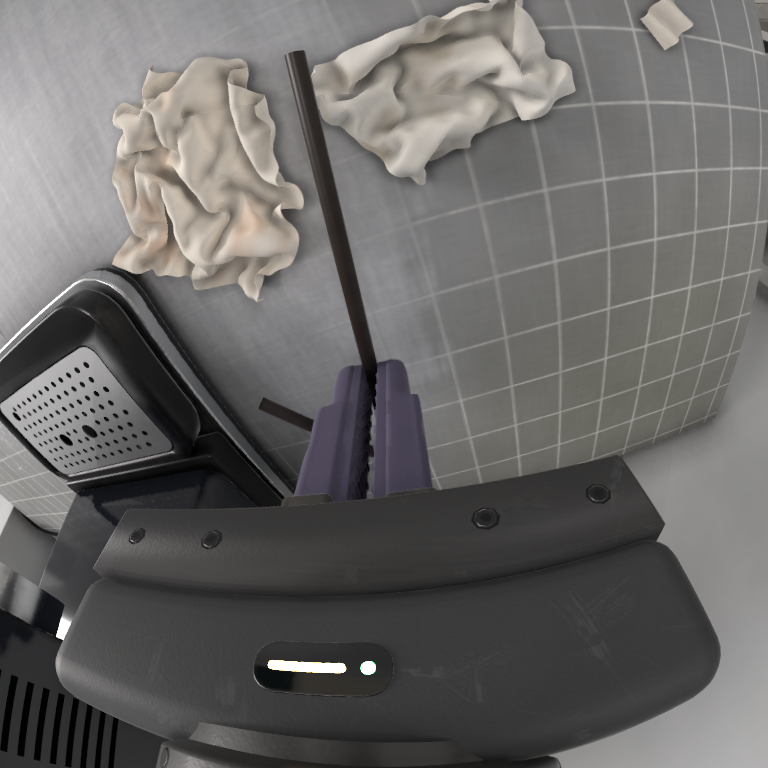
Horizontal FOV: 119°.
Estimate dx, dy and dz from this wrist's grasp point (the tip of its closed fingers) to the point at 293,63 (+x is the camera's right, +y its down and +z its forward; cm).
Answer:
(-2.1, -8.7, -8.1)

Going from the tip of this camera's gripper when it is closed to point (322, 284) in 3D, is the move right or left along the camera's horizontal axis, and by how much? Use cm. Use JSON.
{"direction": "left", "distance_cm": 2.9}

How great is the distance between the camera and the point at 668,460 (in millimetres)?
279

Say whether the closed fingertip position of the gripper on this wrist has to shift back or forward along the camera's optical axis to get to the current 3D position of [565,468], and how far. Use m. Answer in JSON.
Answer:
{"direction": "back", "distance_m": 0.090}

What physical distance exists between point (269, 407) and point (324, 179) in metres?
0.097

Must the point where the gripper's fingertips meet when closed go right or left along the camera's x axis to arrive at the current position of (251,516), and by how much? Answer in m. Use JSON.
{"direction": "left", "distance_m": 0.022}

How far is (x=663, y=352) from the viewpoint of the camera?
22.3cm

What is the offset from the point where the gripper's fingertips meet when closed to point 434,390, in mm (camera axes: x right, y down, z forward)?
(37, 4, 87)

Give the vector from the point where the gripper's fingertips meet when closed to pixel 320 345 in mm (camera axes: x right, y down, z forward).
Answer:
(-33, -22, 61)

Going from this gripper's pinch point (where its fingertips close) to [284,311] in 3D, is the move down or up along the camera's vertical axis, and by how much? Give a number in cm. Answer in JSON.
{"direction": "up", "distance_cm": 4.0}

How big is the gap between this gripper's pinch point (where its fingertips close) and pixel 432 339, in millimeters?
73

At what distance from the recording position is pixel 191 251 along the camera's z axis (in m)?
0.146

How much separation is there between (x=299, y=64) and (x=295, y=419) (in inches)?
5.36

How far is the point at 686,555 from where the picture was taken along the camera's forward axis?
0.695 feet

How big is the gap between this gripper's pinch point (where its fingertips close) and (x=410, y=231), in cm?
7.9

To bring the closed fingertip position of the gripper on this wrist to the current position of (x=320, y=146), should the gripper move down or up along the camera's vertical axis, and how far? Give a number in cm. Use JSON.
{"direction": "up", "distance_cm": 6.7}

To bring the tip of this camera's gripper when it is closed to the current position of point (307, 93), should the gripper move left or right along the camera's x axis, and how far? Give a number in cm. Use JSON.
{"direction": "left", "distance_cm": 1.7}

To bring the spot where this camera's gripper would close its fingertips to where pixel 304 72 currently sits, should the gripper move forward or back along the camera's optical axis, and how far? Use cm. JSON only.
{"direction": "back", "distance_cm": 7.8}

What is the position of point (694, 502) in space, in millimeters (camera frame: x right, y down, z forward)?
(279, 107, 239)
